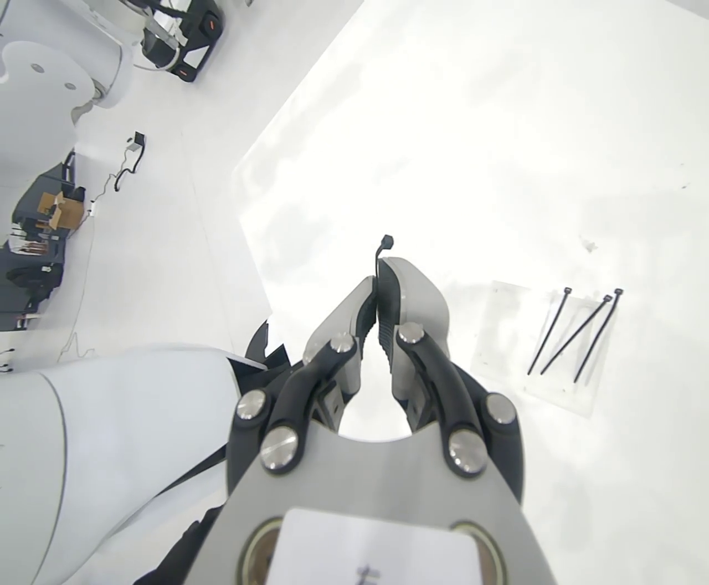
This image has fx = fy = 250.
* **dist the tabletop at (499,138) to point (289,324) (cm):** 39.7
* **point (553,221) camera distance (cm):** 25.3
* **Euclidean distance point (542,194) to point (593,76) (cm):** 12.7
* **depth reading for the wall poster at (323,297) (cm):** Not in the image
